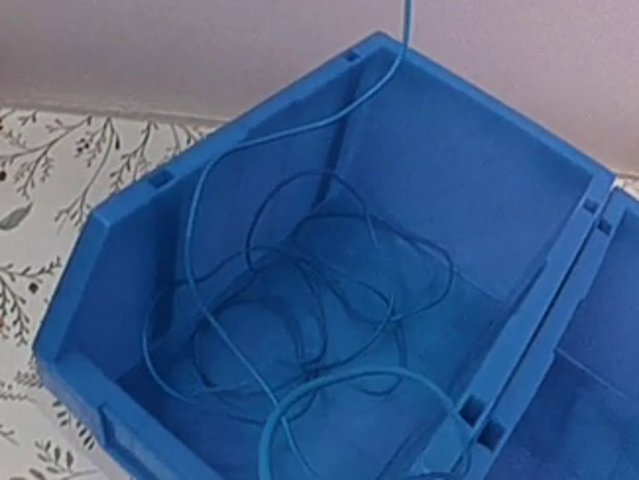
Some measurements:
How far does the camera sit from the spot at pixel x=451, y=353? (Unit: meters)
0.361 m from the camera.
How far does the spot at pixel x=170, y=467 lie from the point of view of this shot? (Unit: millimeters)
Depth: 235 mm.
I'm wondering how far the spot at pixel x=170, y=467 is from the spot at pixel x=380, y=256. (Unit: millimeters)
My estimate is 199 mm.
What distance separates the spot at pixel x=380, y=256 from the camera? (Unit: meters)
Close to 0.396 m.
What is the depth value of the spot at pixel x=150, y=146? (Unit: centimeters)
Roughly 42.1 cm.
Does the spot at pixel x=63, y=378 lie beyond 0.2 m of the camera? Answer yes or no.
Yes.
